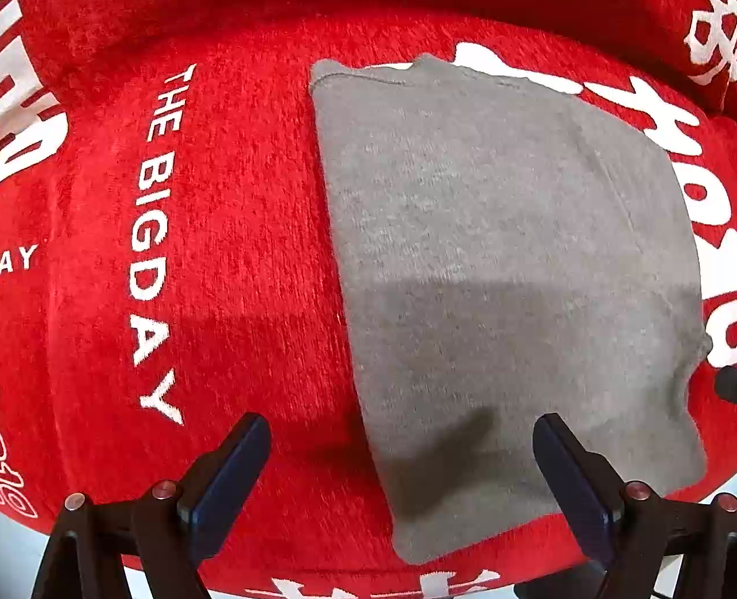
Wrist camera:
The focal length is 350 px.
**Question:** How much distance separates the camera from the small grey knit garment at (501,271) in m?
**Answer:** Roughly 0.152 meters.

**Question:** Can you tell me whether the red cover at (226,213) or pixel (419,130) is closer to the camera?
**Answer:** Pixel (419,130) sits closer.

**Question:** Depth to pixel (108,311), please. Measure in m.
**Answer:** The camera is 0.207 meters from pixel (108,311).

**Question:** Estimate how far from the lens pixel (207,446) is. Measure in m.
**Answer:** Depth: 0.189 meters.

